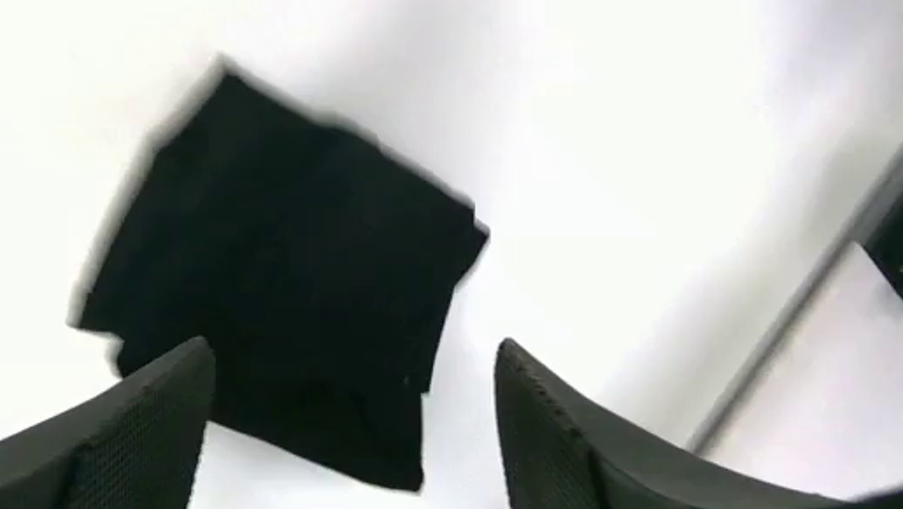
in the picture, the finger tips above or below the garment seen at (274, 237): below
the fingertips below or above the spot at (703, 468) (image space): above
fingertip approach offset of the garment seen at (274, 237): 17.4cm
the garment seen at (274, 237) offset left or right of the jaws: 5.2cm to the left
